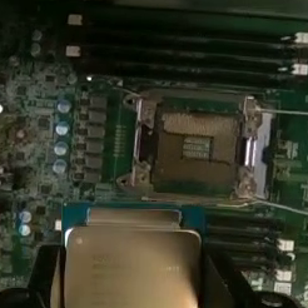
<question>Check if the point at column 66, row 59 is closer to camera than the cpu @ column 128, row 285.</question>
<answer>No</answer>
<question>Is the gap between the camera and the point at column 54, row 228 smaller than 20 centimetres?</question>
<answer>No</answer>
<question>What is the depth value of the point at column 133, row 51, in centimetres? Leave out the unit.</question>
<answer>33.5</answer>
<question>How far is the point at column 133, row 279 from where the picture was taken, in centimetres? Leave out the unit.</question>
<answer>14.2</answer>
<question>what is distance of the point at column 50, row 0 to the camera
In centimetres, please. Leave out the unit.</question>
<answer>32.7</answer>
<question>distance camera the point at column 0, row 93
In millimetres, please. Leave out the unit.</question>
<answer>335</answer>
